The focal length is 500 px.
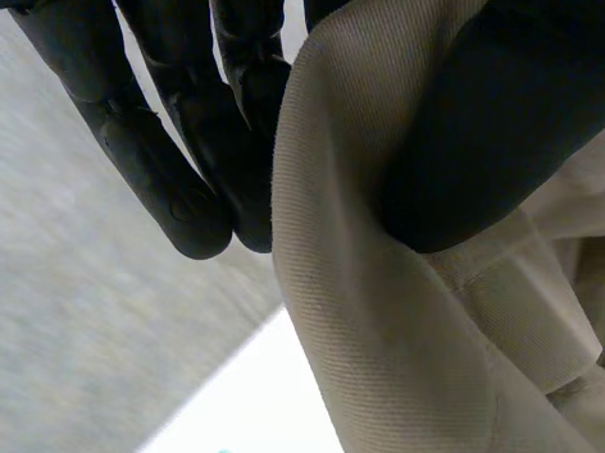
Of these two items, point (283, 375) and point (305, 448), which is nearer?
point (305, 448)

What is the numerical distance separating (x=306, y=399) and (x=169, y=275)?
26.6 centimetres

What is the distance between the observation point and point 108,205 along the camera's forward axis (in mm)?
621

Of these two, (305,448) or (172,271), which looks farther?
(172,271)

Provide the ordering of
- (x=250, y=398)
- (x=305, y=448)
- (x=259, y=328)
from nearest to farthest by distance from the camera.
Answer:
(x=305, y=448)
(x=250, y=398)
(x=259, y=328)

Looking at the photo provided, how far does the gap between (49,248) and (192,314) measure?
0.619ft

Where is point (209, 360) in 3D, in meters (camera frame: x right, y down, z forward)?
(-0.124, 0.180, 0.671)

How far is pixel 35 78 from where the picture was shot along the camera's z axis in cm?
58.7

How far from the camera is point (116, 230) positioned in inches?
24.56

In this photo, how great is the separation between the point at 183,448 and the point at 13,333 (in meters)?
0.23

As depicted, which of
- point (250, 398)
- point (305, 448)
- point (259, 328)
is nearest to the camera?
point (305, 448)

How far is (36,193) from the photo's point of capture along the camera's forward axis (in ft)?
1.92

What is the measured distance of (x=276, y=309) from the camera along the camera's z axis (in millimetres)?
718

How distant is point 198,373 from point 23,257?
0.830 feet

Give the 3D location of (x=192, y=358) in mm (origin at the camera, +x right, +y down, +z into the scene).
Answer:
(-145, 176, 662)

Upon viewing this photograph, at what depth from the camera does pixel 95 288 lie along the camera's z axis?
61.1cm

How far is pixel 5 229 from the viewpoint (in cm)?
57.1

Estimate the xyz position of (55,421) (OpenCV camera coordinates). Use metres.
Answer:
(-0.289, 0.230, 0.584)

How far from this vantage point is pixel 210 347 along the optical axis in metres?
0.67

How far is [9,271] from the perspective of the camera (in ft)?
1.87

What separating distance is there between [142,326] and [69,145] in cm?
23.5

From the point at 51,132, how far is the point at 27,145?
1.18 inches
